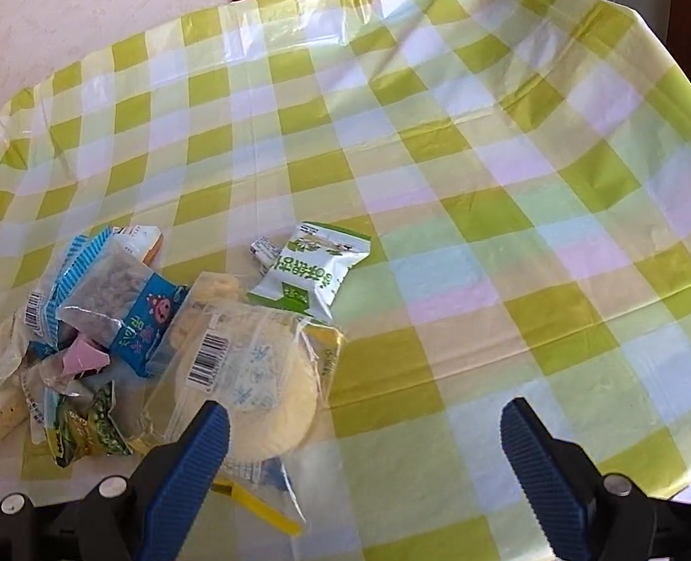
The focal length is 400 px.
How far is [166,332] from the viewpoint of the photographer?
22.2cm

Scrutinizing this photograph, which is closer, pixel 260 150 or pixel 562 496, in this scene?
pixel 562 496

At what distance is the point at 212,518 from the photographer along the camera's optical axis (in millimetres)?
159

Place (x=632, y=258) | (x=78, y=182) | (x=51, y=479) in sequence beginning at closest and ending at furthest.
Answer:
(x=51, y=479) → (x=632, y=258) → (x=78, y=182)

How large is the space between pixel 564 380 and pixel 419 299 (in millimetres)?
99

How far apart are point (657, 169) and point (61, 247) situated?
1.897 ft

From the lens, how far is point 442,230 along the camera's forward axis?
0.911 feet

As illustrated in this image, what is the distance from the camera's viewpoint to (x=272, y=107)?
443 mm

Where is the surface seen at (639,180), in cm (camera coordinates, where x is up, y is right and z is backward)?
(8.6, 23.7, -25.0)

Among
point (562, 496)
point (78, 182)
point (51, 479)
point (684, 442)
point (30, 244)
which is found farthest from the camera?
point (78, 182)

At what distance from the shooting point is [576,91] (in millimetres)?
291

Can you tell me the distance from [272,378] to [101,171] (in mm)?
434

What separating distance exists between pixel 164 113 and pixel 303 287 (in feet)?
1.272

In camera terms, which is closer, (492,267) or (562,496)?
(562,496)

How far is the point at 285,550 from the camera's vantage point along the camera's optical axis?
146mm

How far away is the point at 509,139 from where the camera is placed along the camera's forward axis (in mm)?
334

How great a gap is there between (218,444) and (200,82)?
50.7cm

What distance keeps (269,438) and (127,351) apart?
11.8 centimetres

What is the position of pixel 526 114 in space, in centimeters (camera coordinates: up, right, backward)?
(16.7, 17.5, -33.7)

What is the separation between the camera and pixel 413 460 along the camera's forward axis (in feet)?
0.557

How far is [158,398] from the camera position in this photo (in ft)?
0.537

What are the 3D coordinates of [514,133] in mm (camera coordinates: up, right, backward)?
(142, 159, -337)

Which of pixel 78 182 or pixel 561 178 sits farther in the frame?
pixel 78 182
